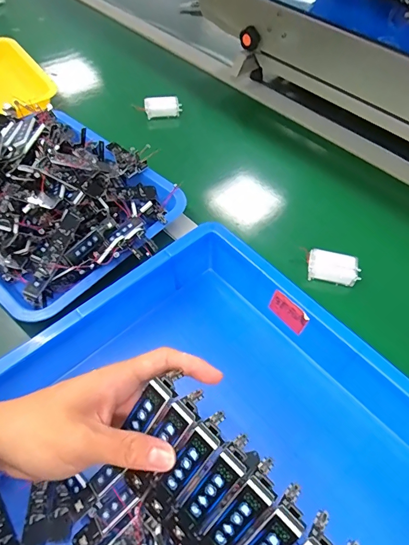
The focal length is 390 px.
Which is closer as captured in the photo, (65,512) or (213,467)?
(213,467)

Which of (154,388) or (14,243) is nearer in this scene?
(154,388)

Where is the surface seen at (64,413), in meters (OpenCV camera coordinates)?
(-0.085, 0.086, 0.234)

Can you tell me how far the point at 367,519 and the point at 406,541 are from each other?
0.108ft

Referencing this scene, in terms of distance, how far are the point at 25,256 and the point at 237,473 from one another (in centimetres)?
36.1

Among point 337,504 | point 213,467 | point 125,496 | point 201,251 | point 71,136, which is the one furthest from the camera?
point 71,136

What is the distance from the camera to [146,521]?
30.3 centimetres

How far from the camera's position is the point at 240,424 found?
0.415 meters

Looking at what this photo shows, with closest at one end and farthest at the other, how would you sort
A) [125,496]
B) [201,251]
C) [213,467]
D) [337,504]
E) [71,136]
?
[213,467], [125,496], [337,504], [201,251], [71,136]

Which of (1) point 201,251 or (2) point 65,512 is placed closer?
(2) point 65,512

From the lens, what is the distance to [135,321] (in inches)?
17.41

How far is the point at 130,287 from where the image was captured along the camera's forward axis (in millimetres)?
401

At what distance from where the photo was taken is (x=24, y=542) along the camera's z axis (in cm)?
32.5

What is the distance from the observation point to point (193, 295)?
1.557ft

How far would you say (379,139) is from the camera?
810 millimetres

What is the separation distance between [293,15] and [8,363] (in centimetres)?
68.6

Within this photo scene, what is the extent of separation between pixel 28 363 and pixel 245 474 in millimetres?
234

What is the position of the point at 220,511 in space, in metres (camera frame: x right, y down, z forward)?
(0.010, 0.141, 0.227)

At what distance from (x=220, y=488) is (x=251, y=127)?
0.865 m

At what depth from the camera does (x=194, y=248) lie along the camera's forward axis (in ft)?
1.444

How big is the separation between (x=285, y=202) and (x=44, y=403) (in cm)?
87.2

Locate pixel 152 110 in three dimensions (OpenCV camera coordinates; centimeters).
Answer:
(-9.3, -28.7, 68.6)

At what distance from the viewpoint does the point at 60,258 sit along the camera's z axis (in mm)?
445
